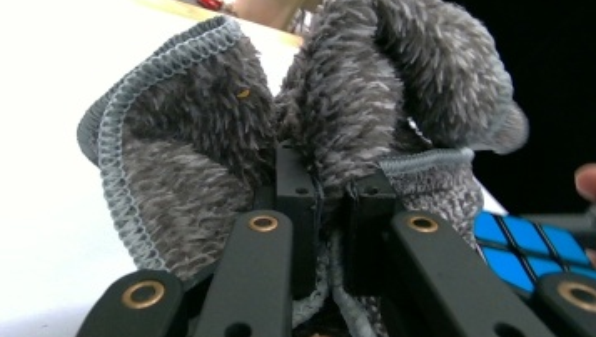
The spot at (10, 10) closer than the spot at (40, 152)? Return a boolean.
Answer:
False
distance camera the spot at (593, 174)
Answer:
180 mm
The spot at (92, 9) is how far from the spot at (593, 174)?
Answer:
405 mm
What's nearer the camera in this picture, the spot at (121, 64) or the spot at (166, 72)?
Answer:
The spot at (166, 72)
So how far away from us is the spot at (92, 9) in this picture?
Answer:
335 mm
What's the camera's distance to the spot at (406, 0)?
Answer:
90 mm
